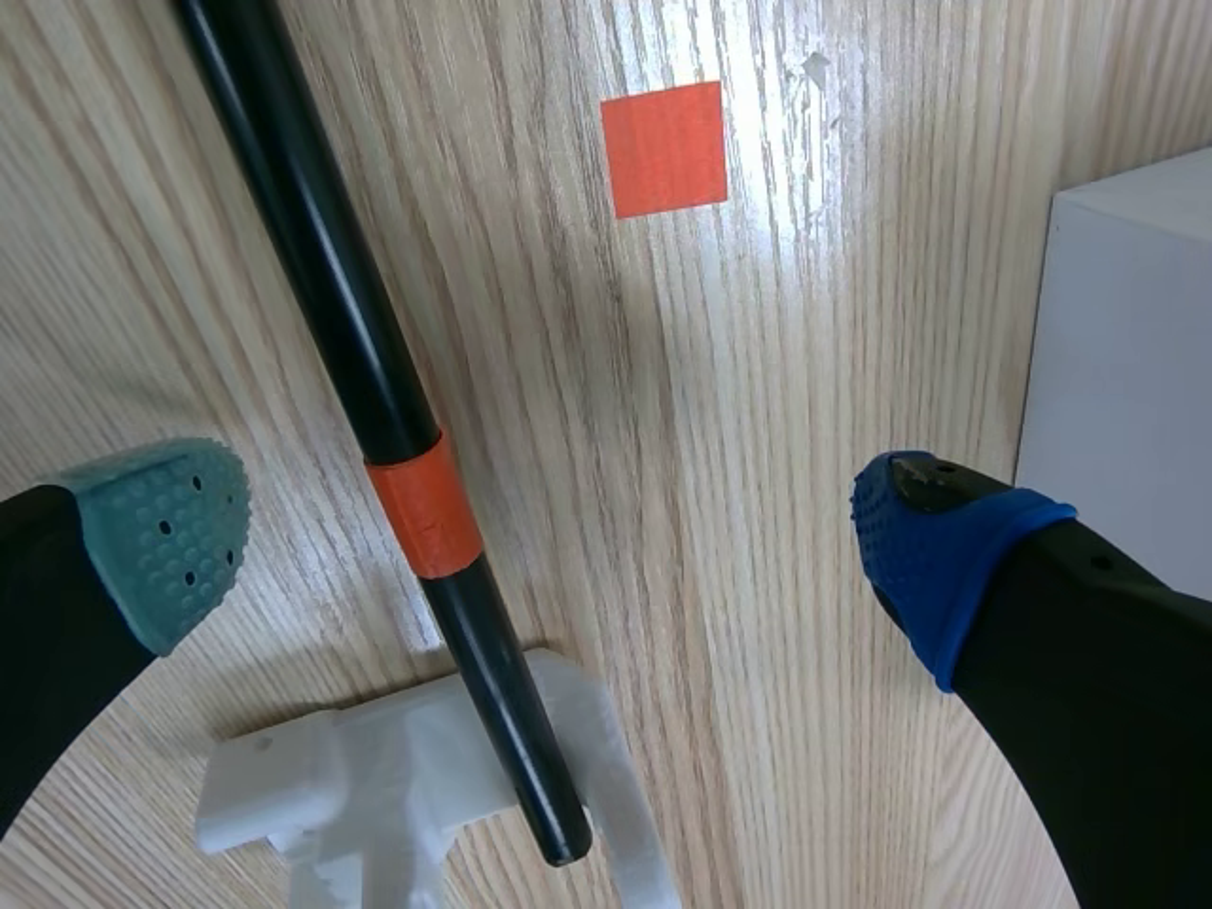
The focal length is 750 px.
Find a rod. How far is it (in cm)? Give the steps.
Pixel: (360, 398)
Edges: (356, 437), (430, 408)
Size in the image = √((430 − 356)² + (437 − 408)²) = 79 px
Physical size ≈ 1.1 cm
Distance = focal length × physical size / size in the image = 750 × 1.1 / 79 = 10.4 cm
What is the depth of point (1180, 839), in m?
0.062
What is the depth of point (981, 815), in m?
0.280
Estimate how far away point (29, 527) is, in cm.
7.8
